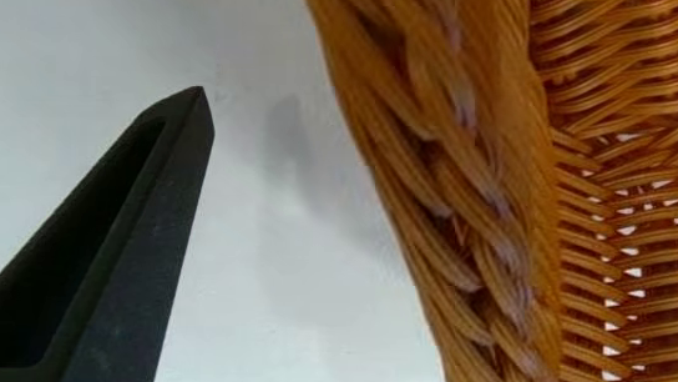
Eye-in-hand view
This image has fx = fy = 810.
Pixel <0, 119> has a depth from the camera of 7 inches.
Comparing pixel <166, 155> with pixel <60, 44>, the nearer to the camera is pixel <166, 155>.
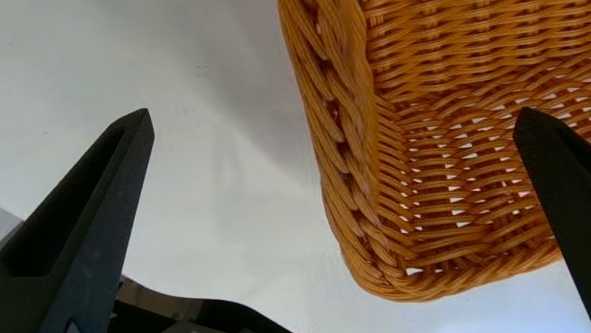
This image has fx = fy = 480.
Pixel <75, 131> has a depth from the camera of 8 inches.
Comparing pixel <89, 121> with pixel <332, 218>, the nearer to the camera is pixel <332, 218>.
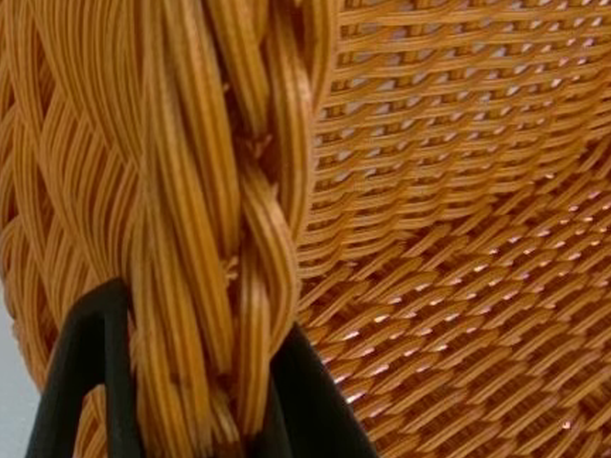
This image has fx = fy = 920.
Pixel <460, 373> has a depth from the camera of 10 inches.
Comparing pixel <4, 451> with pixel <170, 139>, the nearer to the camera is pixel <170, 139>.
